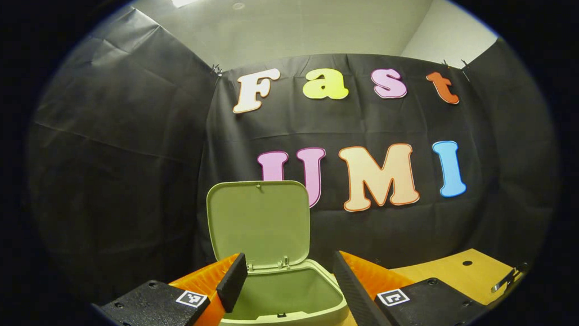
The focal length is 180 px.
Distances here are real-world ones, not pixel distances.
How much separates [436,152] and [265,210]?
0.767 meters

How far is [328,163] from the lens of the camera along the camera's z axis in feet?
2.392

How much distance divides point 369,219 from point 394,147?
36.5 centimetres

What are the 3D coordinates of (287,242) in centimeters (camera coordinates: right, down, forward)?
(-0.5, 17.4, 31.3)

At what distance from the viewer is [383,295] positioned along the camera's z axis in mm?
55

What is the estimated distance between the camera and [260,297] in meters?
0.283

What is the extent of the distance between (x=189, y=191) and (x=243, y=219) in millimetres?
609

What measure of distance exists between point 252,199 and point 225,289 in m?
0.227

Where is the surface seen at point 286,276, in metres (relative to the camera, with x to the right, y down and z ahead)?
(-0.008, 0.262, 0.296)

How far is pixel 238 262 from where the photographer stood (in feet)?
0.386

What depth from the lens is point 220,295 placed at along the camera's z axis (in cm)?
7.0

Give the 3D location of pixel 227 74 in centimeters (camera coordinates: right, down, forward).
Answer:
(-40.6, -66.7, 98.2)

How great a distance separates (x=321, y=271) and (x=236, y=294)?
236 mm

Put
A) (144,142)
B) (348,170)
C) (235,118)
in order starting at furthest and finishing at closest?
(235,118) > (348,170) > (144,142)

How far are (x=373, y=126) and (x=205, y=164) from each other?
0.855 m

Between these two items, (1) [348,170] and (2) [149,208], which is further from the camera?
(1) [348,170]

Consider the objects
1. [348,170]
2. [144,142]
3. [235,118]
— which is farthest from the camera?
[235,118]

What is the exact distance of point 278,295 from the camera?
29.1 cm

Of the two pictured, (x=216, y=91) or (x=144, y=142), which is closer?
(x=144, y=142)

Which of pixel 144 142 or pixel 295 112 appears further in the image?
pixel 295 112

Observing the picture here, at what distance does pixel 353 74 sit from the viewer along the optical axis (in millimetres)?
797

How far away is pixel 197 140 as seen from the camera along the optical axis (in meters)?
0.833

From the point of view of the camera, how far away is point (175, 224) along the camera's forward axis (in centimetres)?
62.0
